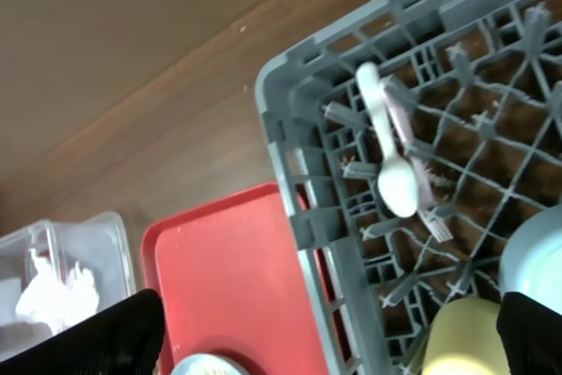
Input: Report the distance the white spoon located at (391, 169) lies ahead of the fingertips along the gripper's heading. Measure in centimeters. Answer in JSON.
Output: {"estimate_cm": 20.5}
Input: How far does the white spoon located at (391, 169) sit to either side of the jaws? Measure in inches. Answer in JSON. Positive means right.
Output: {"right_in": 2.0}
